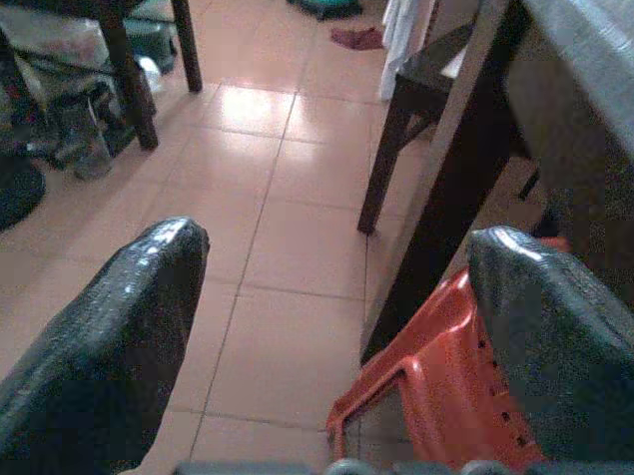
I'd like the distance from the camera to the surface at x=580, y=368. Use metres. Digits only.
0.065

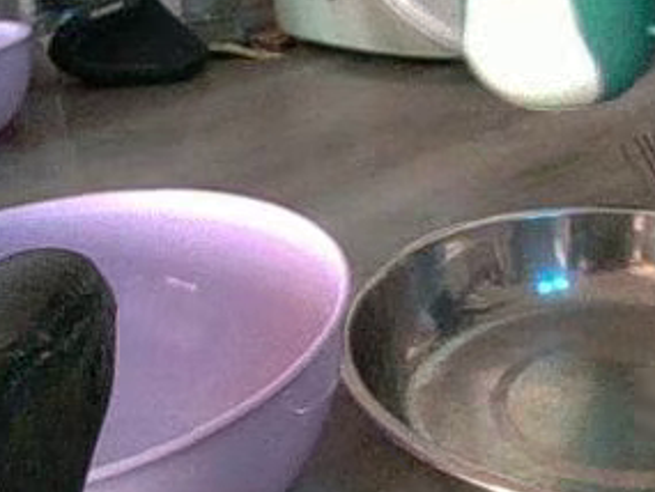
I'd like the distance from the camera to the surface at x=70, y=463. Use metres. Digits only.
0.088

